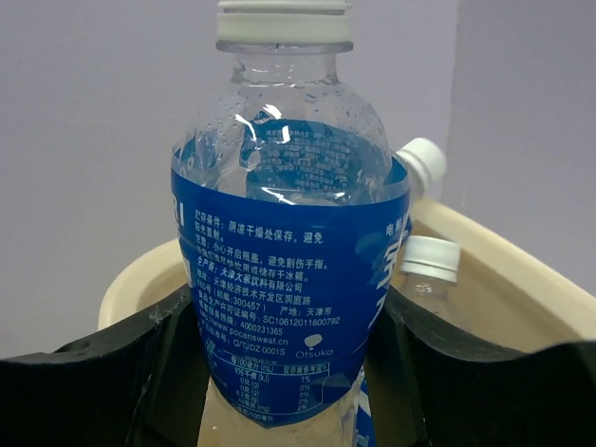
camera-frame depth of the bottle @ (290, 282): 8.3 centimeters.
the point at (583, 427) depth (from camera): 3.2 centimeters.
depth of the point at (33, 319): 38.2 centimeters.
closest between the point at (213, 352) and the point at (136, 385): The point at (136, 385).
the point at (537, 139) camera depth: 42.1 centimeters.
